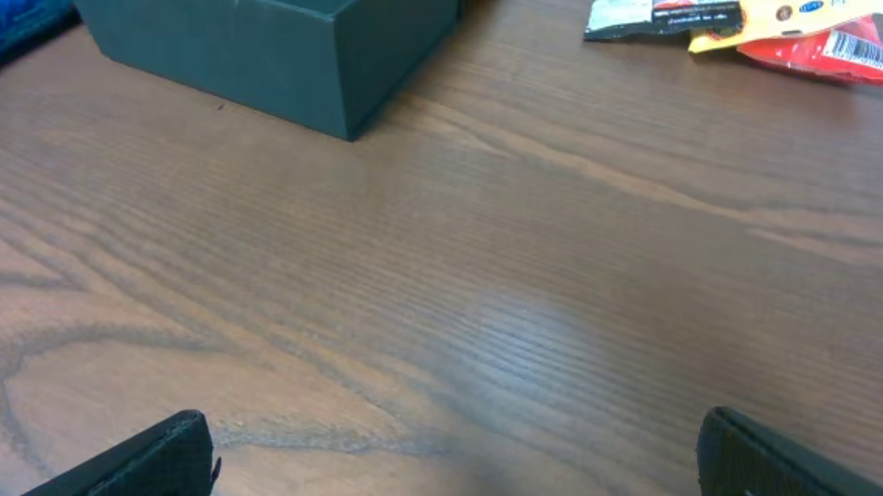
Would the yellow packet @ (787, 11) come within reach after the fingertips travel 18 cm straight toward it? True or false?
false
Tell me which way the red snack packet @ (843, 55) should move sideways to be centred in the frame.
left
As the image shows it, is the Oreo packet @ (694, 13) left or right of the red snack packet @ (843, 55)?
left
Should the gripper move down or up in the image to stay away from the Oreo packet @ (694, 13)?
down
